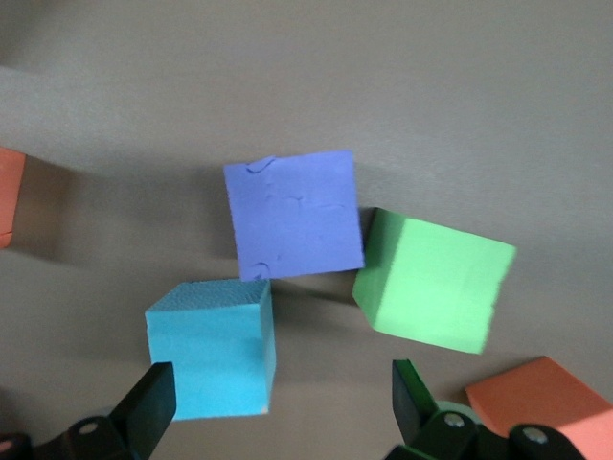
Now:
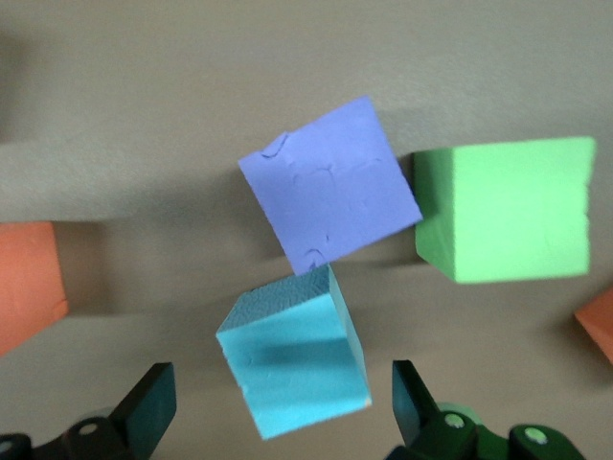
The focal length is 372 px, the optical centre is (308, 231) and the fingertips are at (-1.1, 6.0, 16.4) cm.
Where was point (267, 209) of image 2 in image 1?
[235, 215]
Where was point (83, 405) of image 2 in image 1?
out of view
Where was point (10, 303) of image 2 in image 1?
out of view
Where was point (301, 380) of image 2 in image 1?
[209, 376]
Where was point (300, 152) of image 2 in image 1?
[280, 177]
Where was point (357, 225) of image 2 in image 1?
[308, 255]
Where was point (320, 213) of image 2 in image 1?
[279, 234]
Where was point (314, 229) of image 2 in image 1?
[270, 246]
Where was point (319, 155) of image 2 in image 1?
[295, 185]
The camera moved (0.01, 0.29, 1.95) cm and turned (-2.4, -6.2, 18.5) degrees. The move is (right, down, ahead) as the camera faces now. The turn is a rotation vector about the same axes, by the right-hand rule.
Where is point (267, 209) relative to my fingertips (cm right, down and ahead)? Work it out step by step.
In image 1: (235, 215)
Lens distortion: small
Without the rotation = (235, 215) rotated by (2.4, 6.2, -18.5) degrees = (272, 217)
Disparity in y = 217 - 209 = 8 px, too small to triangulate
Estimated depth ≈ 16.3 cm
Right of the camera = (x - centre x) × depth / focal length = (267 - 308) × 16.3 / 372 = -1.8 cm
Down from the camera = (y - centre y) × depth / focal length = (209 - 231) × 16.3 / 372 = -1.0 cm
Offset = (right, down, depth) - fingertips = (-1.8, -1.0, 16.3) - (-1.1, 6.0, 16.4) = (-0.7, -7.0, -0.1) cm
Between the fingers? no
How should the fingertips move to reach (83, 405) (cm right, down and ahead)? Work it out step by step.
In image 1: out of view, so can't triangulate
Estimated depth ≈ 25.2 cm
Right of the camera ≈ -15.4 cm
Down from the camera ≈ 12.0 cm
Offset = (right, down, depth) - fingertips = (-15.4, 12.0, 25.2) - (-1.1, 6.0, 16.4) = (-14.3, 6.0, 8.8) cm
Between the fingers? no
